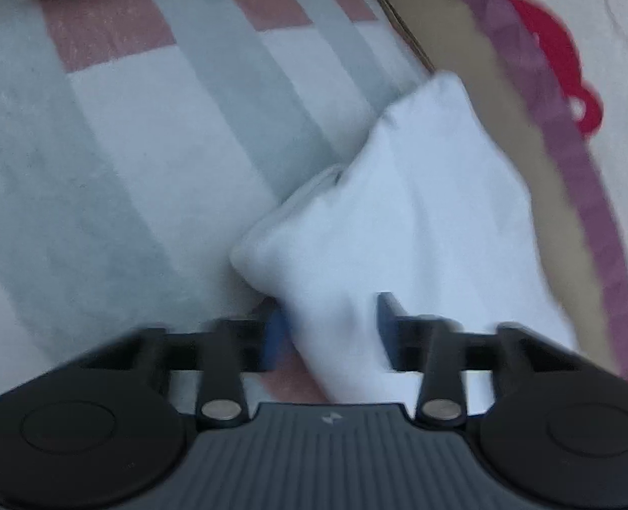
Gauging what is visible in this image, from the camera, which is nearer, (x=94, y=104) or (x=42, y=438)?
(x=42, y=438)

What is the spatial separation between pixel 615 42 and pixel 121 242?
18.04 inches

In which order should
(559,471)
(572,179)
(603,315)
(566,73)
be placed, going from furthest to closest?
(603,315), (572,179), (566,73), (559,471)

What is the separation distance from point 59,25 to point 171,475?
7.03 inches

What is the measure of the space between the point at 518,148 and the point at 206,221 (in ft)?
1.247

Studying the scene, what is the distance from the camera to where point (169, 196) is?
5.61 inches

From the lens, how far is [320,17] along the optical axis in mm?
257

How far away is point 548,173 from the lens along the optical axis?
1.231 feet

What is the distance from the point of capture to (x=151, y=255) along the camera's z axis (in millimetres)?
132

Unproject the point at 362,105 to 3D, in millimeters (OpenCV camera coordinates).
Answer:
(35, -109, 257)

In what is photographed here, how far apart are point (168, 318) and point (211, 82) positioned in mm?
117

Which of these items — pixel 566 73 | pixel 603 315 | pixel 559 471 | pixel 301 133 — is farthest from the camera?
pixel 603 315

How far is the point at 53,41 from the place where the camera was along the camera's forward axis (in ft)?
0.376

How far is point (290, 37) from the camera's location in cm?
22.3

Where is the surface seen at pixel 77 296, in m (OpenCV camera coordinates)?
(-0.080, 0.016, 0.109)

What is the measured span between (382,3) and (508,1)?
0.474 feet

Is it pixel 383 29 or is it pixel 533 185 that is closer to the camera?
pixel 383 29

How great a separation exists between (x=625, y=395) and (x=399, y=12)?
44.0 centimetres

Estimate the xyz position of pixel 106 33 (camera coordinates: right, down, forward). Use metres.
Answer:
(-0.099, -0.101, 0.134)

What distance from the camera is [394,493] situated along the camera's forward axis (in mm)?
44

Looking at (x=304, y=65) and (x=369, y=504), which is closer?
(x=369, y=504)

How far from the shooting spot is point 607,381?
0.189ft

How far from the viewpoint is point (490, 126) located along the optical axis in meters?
0.385
